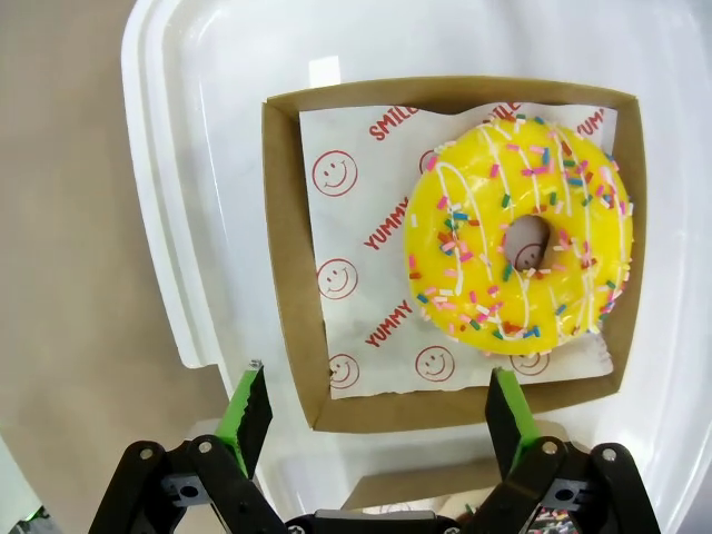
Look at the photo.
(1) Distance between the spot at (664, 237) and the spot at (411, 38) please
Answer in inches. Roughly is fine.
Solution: Somewhere around 6 inches.
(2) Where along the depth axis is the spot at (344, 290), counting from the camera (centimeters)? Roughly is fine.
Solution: 17 centimeters.
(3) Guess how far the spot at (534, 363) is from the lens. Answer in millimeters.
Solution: It's about 160 millimeters away.
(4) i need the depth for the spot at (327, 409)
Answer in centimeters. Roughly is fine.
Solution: 17 centimeters, roughly.
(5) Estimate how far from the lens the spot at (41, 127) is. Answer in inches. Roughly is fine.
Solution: Its depth is about 6 inches.
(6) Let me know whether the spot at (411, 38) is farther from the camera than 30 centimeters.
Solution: No
